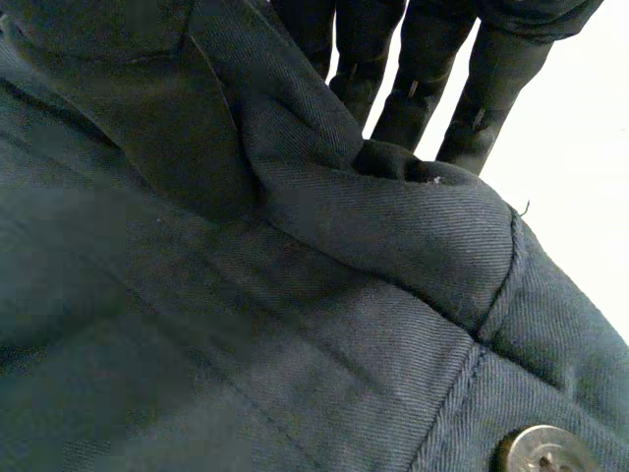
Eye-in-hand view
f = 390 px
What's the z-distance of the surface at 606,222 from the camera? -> 50.3 cm.
